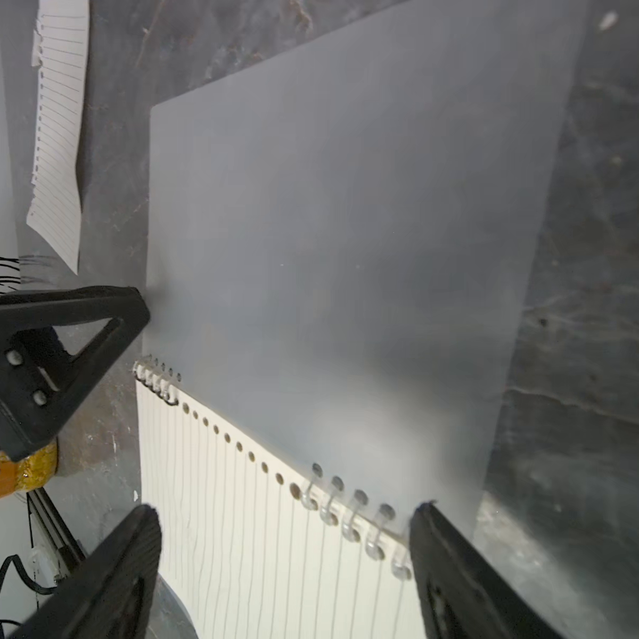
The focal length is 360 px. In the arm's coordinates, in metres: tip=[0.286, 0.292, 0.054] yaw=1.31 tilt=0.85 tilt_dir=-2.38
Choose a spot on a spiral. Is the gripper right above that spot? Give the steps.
Spiral: at (351, 530)
Spot straight below the gripper: (375, 464)
Offset right in the picture ≈ -0.008 m
Offset up in the picture ≈ -0.025 m
Picture right, in the arm's axes = (cos(yaw), sin(yaw)) = (cos(1.31), sin(1.31)) = (0.258, 0.966)
Picture up, in the arm's axes = (-sin(yaw), cos(yaw)) = (-0.966, 0.258)
Move = offset right × picture right + offset up × picture up = -0.008 × (0.258, 0.966) + (-0.025) × (-0.966, 0.258) = (0.022, -0.014) m
Goal = tip + move = (0.286, 0.292) + (0.022, -0.014) = (0.308, 0.278) m
Distance to move = √(0.022² + (-0.014)²) = 0.026 m
Lined up (within 0.02 m)? 0.026 ≥ 0.02, so no
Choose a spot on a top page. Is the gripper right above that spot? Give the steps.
Top page: at (255, 542)
Spot straight below the gripper: (375, 464)
Offset right in the picture ≈ -0.064 m
Offset up in the picture ≈ -0.058 m
Picture right, in the arm's axes = (cos(yaw), sin(yaw)) = (cos(1.31), sin(1.31)) = (0.258, 0.966)
Picture up, in the arm's axes = (-sin(yaw), cos(yaw)) = (-0.966, 0.258)
Move = offset right × picture right + offset up × picture up = -0.064 × (0.258, 0.966) + (-0.058) × (-0.966, 0.258) = (0.040, -0.077) m
Goal = tip + move = (0.286, 0.292) + (0.040, -0.077) = (0.326, 0.215) m
Distance to move = √(0.040² + (-0.077)²) = 0.087 m
Lined up (within 0.02 m)? 0.087 ≥ 0.02, so no
